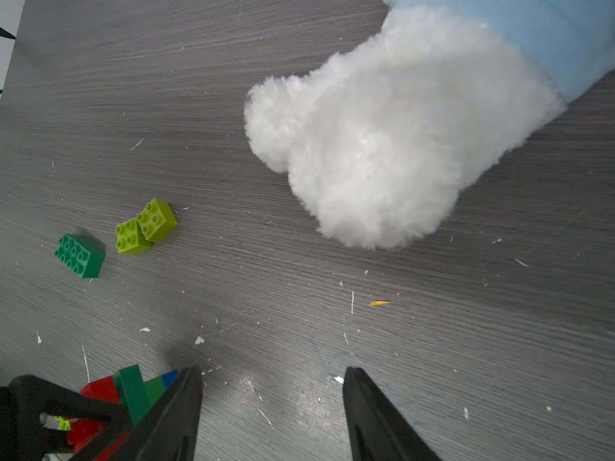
**Question:** Where does the dark green brick at [81, 255] sit laterally compared with the fingertips?
**Answer:** 24.4 centimetres to the left

**Question:** How far in the gripper's pointing direction does the dark green brick at [81, 255] lie beyond the fingertips?
**Answer:** 21.0 centimetres

